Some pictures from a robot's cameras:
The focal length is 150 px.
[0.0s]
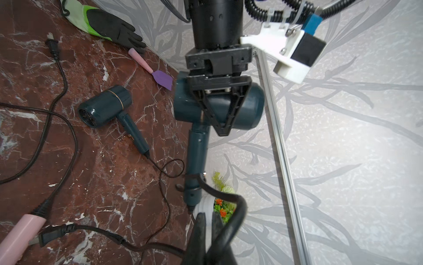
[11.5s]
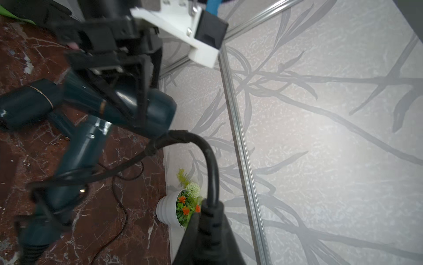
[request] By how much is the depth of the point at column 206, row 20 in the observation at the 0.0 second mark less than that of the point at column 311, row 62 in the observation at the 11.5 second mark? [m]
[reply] 0.400 m
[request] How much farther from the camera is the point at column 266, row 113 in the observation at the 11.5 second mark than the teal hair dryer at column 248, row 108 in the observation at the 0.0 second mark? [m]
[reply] 0.402 m
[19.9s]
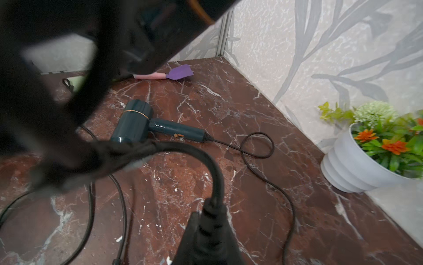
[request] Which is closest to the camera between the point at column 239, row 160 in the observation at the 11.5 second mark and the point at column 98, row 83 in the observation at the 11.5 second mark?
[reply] the point at column 98, row 83 in the observation at the 11.5 second mark
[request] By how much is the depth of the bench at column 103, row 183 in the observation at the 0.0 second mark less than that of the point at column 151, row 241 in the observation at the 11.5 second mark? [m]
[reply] 0.170 m
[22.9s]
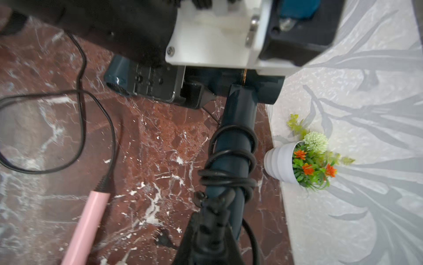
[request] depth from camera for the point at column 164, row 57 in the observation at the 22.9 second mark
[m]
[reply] 0.105 m
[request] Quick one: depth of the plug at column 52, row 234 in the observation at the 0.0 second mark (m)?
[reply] 0.292 m
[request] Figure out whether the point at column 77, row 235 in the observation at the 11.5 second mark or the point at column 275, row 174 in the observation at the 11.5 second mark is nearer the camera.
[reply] the point at column 77, row 235 in the observation at the 11.5 second mark
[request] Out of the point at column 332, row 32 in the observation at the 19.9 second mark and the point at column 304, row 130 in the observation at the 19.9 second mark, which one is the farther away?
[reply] the point at column 304, row 130 in the observation at the 19.9 second mark
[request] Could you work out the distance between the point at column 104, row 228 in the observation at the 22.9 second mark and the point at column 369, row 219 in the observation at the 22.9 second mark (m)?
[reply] 0.633 m
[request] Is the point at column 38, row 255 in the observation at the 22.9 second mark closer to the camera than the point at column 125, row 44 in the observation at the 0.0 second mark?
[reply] yes
